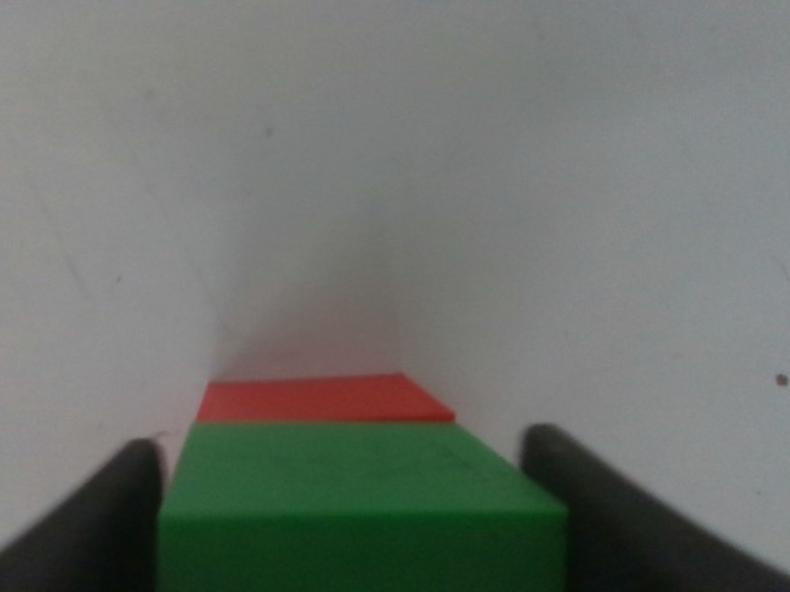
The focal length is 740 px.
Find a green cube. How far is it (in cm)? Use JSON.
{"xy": [353, 504], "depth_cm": 9.6}
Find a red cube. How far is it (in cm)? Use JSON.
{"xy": [320, 400], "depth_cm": 16.7}
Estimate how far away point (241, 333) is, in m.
0.18
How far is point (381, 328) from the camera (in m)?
0.18
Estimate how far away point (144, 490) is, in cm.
10.0
